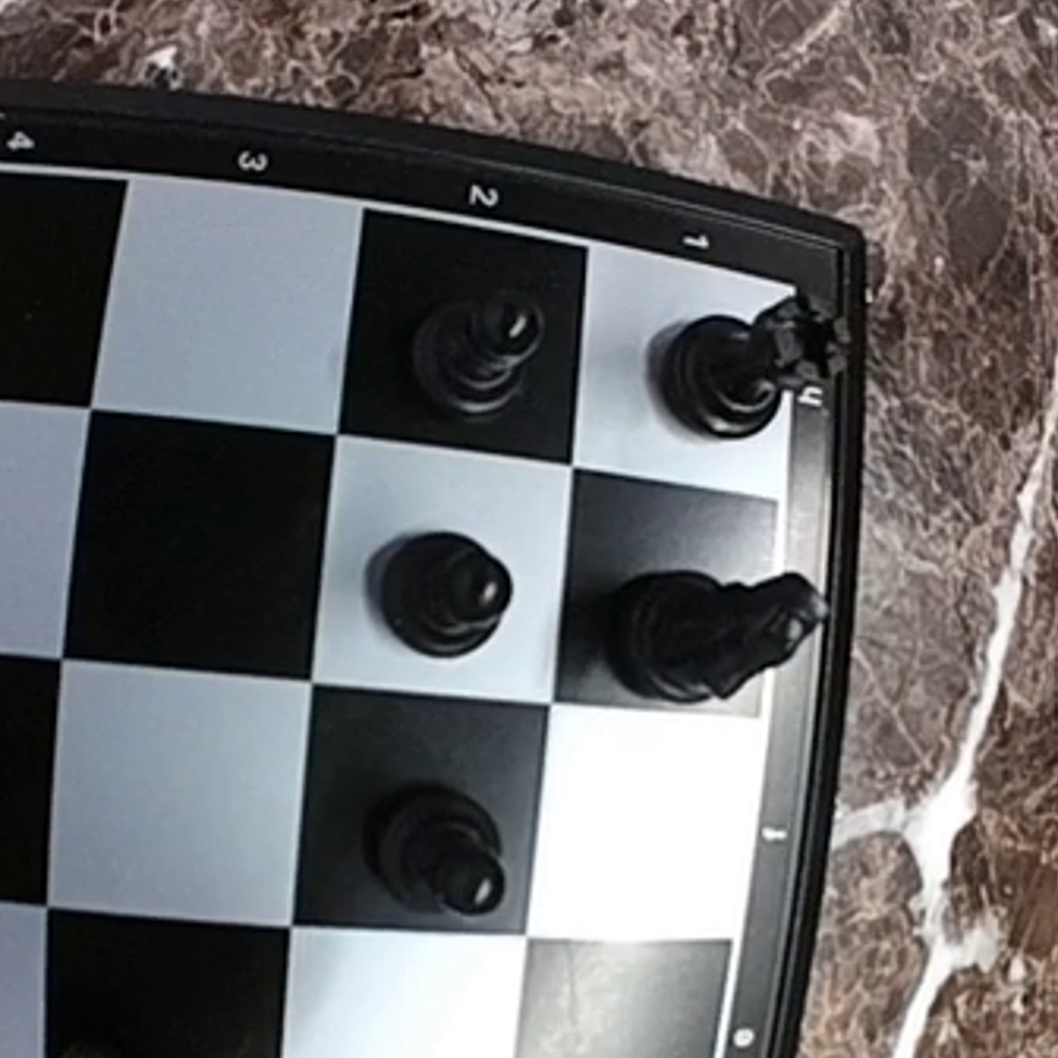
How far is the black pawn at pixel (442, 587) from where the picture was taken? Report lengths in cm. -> 13.0 cm.
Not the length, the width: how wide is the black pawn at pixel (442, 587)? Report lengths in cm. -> 1.6 cm.
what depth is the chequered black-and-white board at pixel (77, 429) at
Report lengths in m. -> 0.129 m.
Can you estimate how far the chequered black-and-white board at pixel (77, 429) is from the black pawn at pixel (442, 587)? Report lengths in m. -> 0.050 m.
